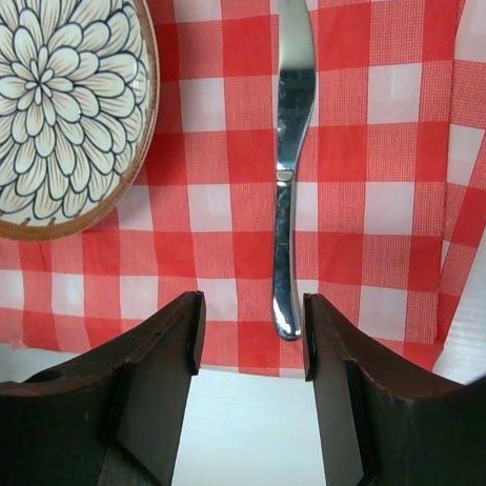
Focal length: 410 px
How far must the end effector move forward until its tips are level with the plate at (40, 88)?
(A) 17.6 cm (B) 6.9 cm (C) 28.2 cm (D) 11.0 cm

(A) 17.6 cm

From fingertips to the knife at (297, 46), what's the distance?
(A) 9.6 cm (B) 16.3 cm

(B) 16.3 cm

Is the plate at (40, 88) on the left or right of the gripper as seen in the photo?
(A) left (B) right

(A) left

